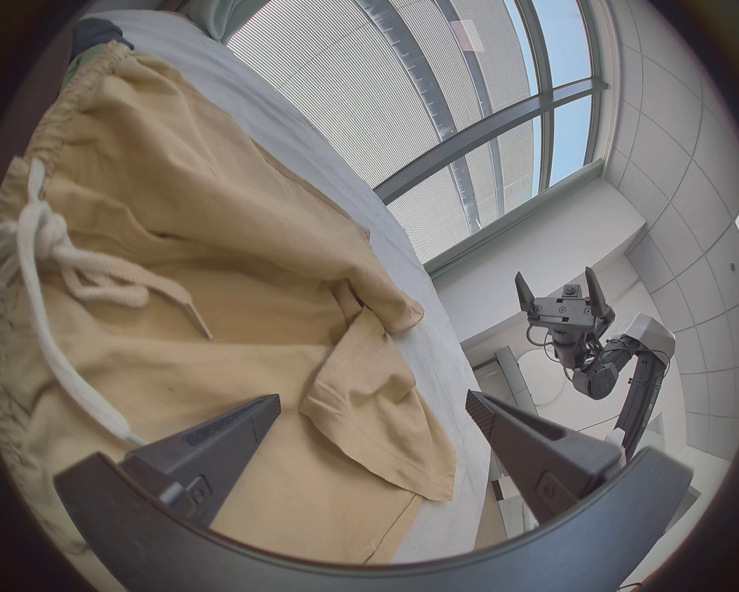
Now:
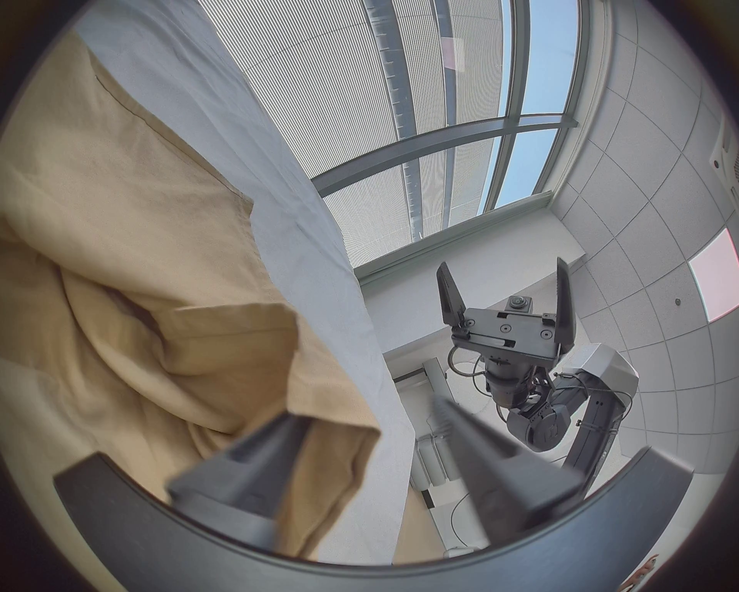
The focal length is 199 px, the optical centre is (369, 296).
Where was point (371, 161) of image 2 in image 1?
[423, 165]
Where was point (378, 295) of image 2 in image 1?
[449, 286]
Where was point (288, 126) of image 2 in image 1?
[344, 149]
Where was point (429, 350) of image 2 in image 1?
[501, 339]
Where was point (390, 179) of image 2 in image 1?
[441, 178]
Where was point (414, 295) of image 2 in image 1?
[481, 284]
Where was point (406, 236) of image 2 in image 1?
[466, 228]
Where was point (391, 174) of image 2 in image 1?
[442, 173]
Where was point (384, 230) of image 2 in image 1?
[445, 226]
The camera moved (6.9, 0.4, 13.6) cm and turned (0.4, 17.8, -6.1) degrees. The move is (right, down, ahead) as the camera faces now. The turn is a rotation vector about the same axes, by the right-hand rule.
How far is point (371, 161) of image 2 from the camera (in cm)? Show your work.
Match in image 1: (423, 165)
Lens distortion: too large to triangulate
Depth ≈ 113.7 cm
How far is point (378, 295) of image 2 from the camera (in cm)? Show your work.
Match in image 1: (449, 286)
Lens distortion: small
Corrected for the turn = (449, 286) rotated by (-0.4, -17.8, 6.1) degrees = (384, 293)
Shift in x = 384 - 378 = 6 px, too small to triangulate
Depth ≈ 205.6 cm
